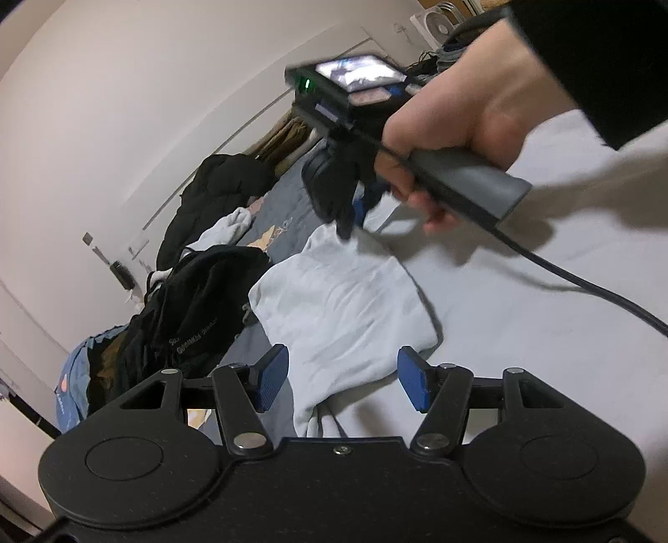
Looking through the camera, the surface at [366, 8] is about 144 cm away.
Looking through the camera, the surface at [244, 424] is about 7 cm away.
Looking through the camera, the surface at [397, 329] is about 21 cm away.
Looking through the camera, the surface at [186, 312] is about 38 cm away.
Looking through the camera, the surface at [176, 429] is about 6 cm away.
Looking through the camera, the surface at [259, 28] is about 132 cm away.
